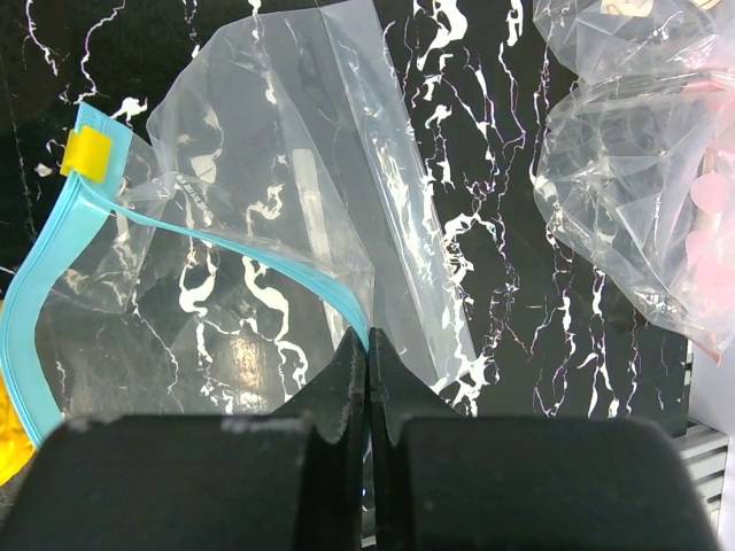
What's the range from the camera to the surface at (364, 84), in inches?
I'd estimate 11.2 inches.
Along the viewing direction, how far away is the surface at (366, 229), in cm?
Approximately 30.1 centimeters.
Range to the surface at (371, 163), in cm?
About 29.5 centimeters.
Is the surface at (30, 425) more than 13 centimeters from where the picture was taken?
Yes
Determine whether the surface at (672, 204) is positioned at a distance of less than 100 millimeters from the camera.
No
